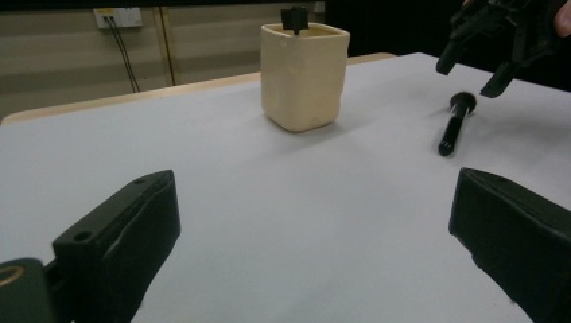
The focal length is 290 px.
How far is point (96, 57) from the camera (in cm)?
120.5
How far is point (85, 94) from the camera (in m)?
1.244
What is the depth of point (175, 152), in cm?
30.6
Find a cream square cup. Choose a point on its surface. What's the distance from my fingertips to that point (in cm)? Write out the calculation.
Where the fingertips would meet: pixel (310, 180), depth: about 11.4 cm
Cream square cup: pixel (303, 58), depth: about 29.4 cm
Forward = object depth - fingertip depth = 29.4 - 11.4 = 18.0 cm
Right of the fingertips: about 0.8 cm
Down from the fingertips: about -11.1 cm
Distance = sqrt(forward^2 + right^2 + down^2) = sqrt(18.0^2 + 0.8^2 + (-11.1)^2) = 21.2 cm
